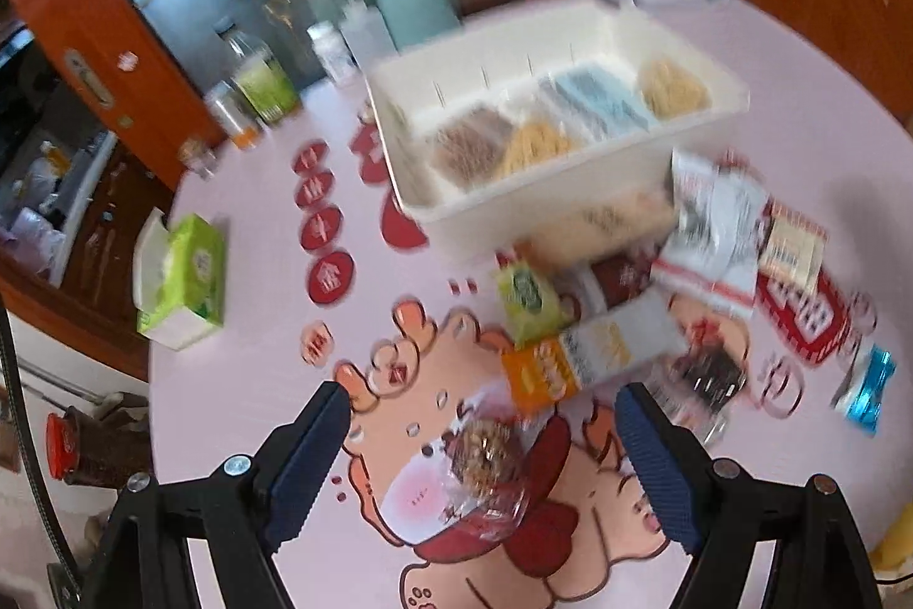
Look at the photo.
Could you tell me whether the green packet at (x=530, y=300) would fit into a gap 2 cm wide? Answer: no
Please determine how far apart the green packet at (x=530, y=300) and the white organizer box at (x=524, y=42) are. Answer: around 31.4 cm
